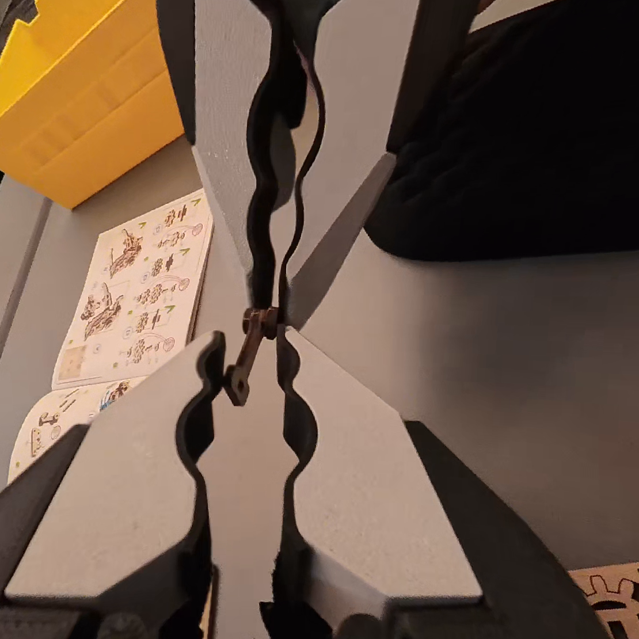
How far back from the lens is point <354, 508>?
75 mm
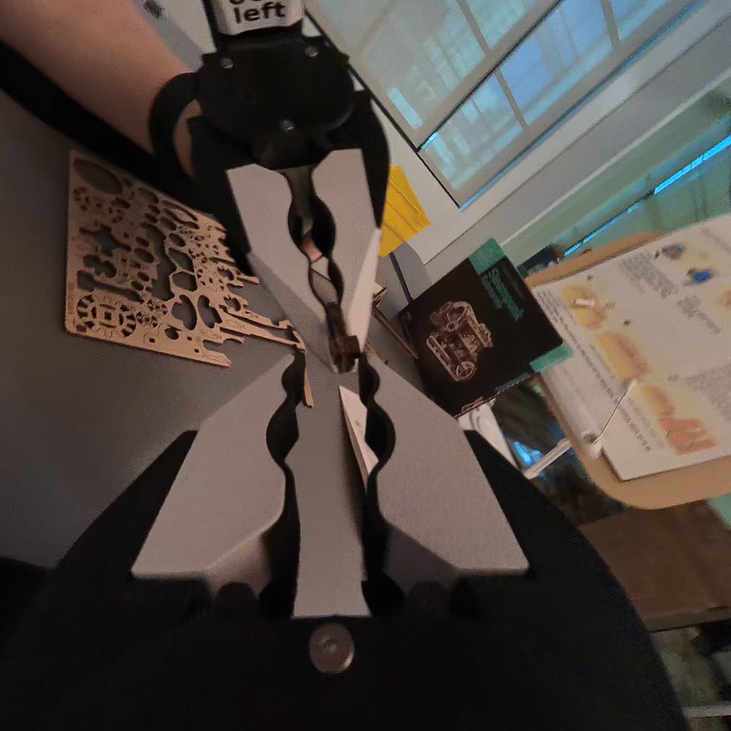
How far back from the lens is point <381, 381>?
113 mm
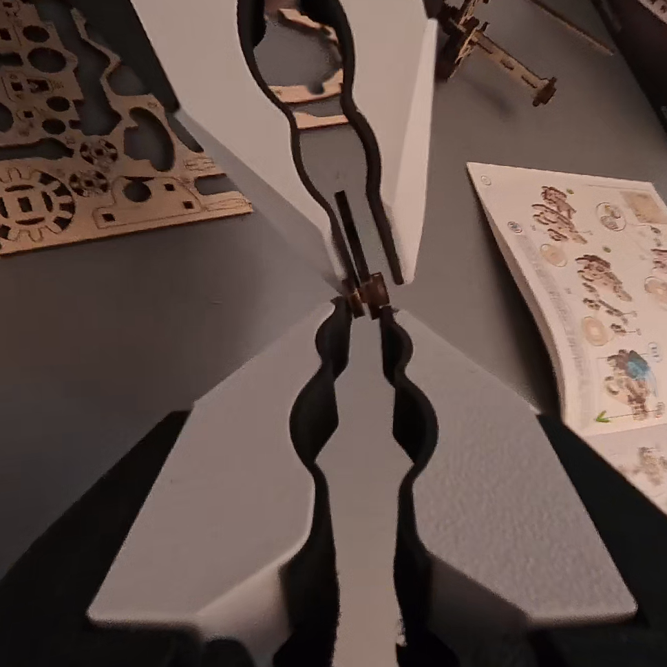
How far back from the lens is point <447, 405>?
95 mm
